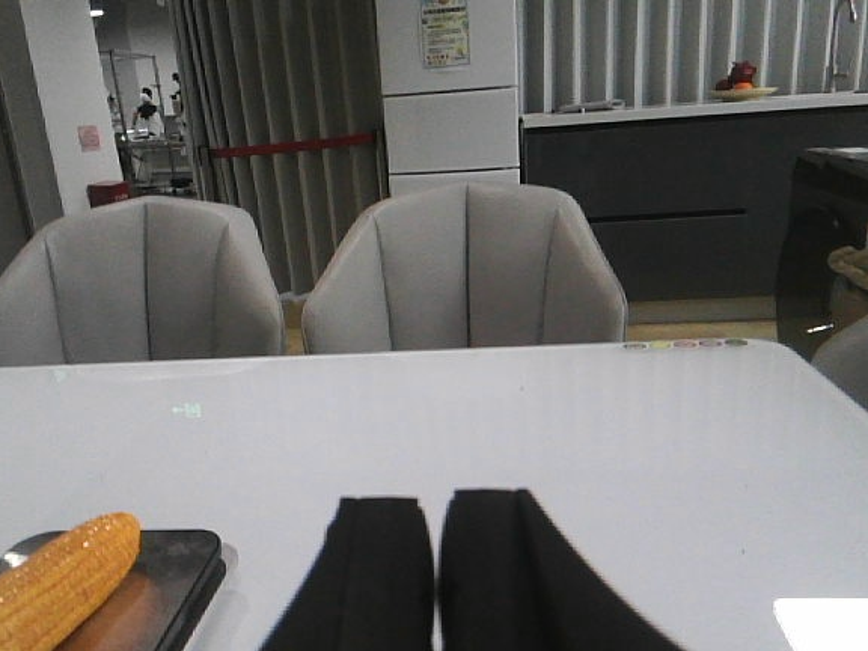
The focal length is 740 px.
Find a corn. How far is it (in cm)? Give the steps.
Position in the image: (11, 621)
Endpoints: (7, 571), (59, 641)
Size in pixels = √((59 − 7)² + (641 − 571)²) = 87 px
Real size ≈ 4.4 cm
Distance = focal length × real size / size in pixels = 740 × 4.4 / 87 = 37.4 cm
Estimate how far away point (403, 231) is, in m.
1.198
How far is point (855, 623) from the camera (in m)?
0.414
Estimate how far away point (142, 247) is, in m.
1.255
